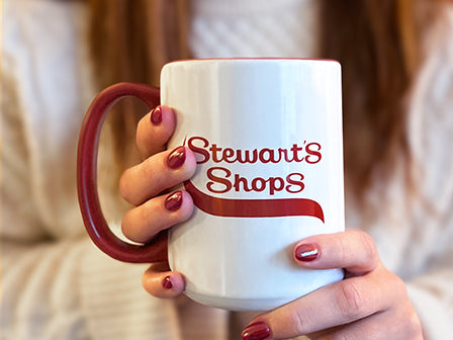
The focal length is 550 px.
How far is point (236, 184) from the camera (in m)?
0.312
